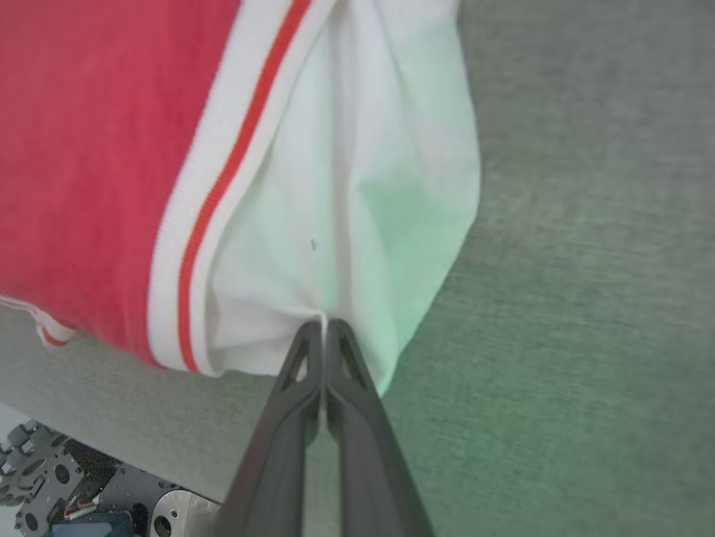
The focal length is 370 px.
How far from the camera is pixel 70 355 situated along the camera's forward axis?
0.151 metres

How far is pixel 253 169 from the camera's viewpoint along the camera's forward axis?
9.5 centimetres

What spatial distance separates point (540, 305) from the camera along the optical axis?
0.358 feet

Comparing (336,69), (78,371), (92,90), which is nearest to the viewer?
(336,69)

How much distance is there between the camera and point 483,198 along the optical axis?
4.26 inches

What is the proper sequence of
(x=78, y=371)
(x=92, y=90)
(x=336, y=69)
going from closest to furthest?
(x=336, y=69), (x=92, y=90), (x=78, y=371)

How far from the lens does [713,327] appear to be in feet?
0.335

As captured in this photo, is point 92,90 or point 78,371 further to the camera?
point 78,371

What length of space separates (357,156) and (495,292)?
0.056 m

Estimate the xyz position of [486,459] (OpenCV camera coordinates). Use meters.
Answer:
(0.040, 0.059, 0.118)

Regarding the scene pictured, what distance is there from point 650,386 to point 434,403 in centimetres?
5.7

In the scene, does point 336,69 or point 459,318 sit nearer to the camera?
point 336,69

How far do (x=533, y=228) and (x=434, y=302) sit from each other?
0.110ft

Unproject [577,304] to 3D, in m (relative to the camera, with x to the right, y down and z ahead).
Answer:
(0.060, 0.010, 0.107)

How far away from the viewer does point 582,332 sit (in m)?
0.108

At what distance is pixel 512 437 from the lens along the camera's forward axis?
0.379 ft

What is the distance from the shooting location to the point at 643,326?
10.5cm

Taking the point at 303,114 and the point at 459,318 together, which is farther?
the point at 459,318

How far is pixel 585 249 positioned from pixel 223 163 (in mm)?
99

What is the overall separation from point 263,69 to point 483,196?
6.8 centimetres

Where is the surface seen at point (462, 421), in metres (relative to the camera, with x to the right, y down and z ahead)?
(0.032, 0.047, 0.118)

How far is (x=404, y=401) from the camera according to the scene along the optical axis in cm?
12.0

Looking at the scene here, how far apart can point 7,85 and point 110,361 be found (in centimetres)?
11.6
